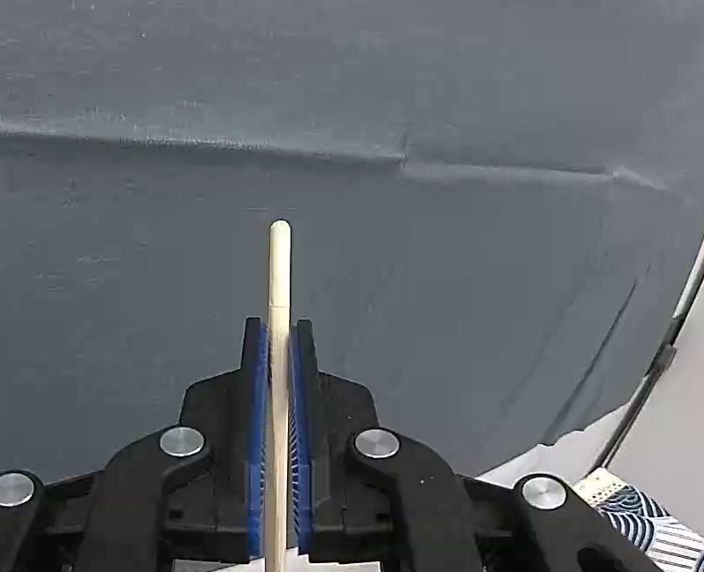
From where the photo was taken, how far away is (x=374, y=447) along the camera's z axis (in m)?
0.082

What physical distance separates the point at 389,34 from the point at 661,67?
278mm

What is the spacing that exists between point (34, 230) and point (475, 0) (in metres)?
0.208

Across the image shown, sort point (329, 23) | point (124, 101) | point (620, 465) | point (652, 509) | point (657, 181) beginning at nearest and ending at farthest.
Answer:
point (124, 101), point (329, 23), point (657, 181), point (652, 509), point (620, 465)

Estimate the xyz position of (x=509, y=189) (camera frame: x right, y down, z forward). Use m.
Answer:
(0.089, -0.052, 0.293)

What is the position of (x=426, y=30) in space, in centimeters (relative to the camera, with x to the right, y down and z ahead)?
(3.4, -10.6, 21.1)

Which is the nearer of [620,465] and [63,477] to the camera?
[63,477]

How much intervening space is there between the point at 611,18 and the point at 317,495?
1.088 feet

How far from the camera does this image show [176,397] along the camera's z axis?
9.19 inches

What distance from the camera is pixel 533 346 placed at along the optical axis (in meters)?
0.412

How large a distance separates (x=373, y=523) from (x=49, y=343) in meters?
0.162

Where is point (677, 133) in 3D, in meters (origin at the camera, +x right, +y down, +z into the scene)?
(0.300, -0.122, 0.414)

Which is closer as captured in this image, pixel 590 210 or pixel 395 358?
pixel 395 358

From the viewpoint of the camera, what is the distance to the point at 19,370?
0.599ft

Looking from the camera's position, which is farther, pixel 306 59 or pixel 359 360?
pixel 359 360

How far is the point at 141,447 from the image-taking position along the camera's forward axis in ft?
0.254

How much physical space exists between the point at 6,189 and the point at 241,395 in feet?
0.383

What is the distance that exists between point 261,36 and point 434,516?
0.532 feet

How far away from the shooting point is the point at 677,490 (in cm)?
72.0

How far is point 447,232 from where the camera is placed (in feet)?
0.914

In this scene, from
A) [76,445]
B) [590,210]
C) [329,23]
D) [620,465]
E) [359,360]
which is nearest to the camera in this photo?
[329,23]

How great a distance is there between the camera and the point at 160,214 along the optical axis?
0.605 ft

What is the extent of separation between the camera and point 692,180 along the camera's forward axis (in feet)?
1.604
